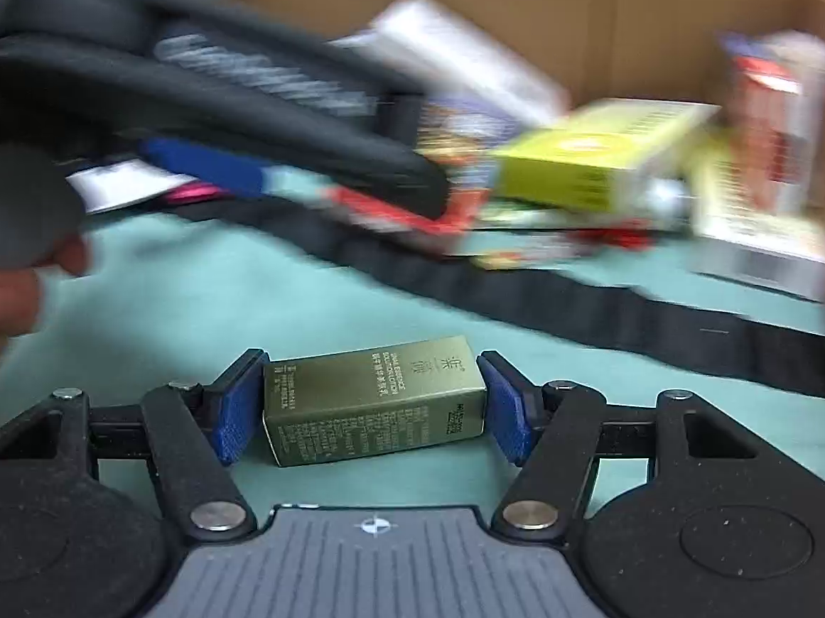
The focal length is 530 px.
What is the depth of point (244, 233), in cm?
23.1
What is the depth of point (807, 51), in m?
0.167
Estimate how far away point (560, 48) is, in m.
0.300
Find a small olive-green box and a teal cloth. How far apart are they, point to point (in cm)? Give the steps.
Small olive-green box: at (401, 396), depth ≈ 12.0 cm
Teal cloth: at (176, 297), depth ≈ 20.1 cm
Offset in the image plane ≈ 8.7 cm
Depth offset = 20.1 - 12.0 = 8.1 cm
Straight-line distance = √(offset in the image plane² + depth offset²) = √(8.7² + 8.1²) = 11.9 cm
